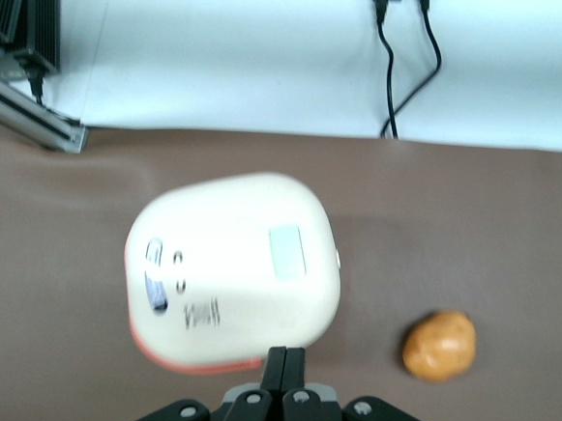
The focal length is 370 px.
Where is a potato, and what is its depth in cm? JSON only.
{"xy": [439, 347], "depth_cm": 42.3}
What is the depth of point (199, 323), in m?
0.322
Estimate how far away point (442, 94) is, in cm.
53.0
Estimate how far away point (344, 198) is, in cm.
50.5
